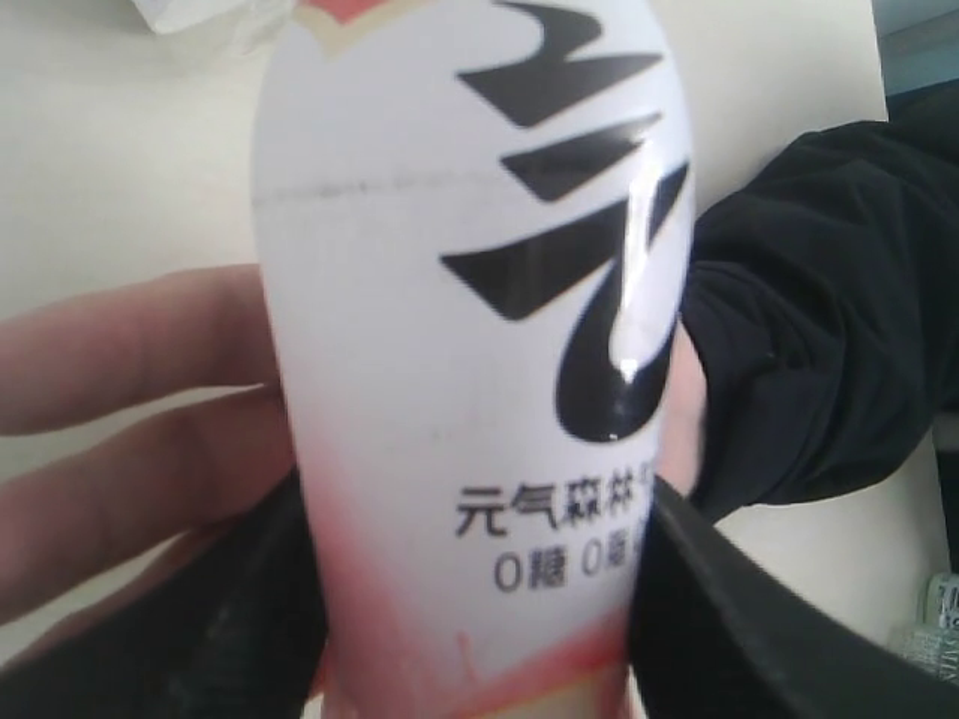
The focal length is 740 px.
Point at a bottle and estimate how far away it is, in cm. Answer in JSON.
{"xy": [474, 208], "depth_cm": 7.3}
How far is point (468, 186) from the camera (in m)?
0.073
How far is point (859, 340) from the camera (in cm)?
27.1
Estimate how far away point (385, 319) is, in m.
0.076
